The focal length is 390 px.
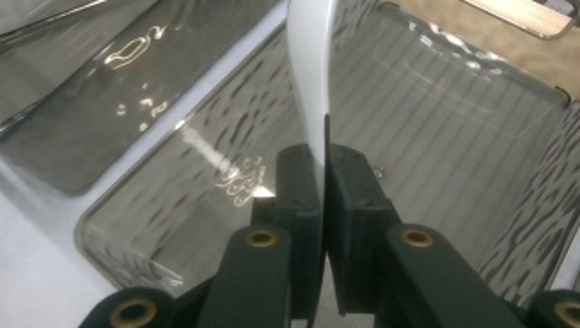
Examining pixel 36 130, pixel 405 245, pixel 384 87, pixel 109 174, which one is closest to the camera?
pixel 405 245

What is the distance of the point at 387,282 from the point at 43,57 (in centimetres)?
30.5

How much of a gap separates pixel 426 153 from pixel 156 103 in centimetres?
17.3

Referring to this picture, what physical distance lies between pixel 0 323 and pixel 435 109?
0.285m

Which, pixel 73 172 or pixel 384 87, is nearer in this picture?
pixel 73 172

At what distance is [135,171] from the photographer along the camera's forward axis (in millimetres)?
159

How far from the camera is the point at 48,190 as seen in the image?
237mm

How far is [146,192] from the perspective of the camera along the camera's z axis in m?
0.175

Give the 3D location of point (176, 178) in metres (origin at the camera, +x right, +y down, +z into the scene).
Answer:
(-0.056, 0.007, 0.191)

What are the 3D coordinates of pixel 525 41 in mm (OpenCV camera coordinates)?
(155, -81, 251)

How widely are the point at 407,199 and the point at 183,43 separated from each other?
0.537ft

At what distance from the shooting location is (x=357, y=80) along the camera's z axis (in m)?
0.265

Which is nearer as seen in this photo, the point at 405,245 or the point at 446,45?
the point at 405,245

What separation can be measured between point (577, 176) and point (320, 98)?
0.476 ft

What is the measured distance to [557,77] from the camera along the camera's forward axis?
10.03 inches

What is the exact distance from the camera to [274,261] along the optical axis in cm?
6.3

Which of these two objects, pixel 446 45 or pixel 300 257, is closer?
pixel 300 257

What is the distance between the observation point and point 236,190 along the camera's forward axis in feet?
0.771

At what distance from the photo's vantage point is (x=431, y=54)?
27.5 centimetres

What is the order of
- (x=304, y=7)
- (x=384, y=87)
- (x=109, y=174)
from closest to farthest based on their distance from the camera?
(x=304, y=7)
(x=109, y=174)
(x=384, y=87)

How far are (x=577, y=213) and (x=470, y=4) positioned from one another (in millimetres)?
166

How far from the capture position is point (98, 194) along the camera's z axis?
0.236 meters

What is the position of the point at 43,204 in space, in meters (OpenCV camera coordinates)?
(-0.151, 0.025, 0.234)
